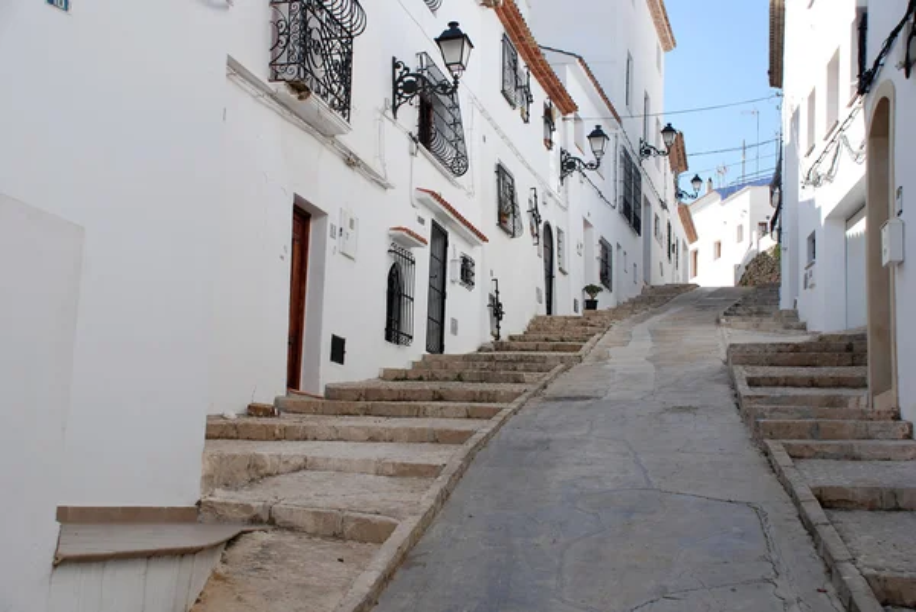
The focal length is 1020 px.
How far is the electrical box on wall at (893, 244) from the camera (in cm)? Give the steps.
Opposite edges: (892, 218), (892, 265)
Real span ~ 36.8 cm
Span in the image = 265 - 218 = 47 px
Distance from the camera = focal length * real span / span in the image = 1020 * 36.8 / 47 = 798.6 cm
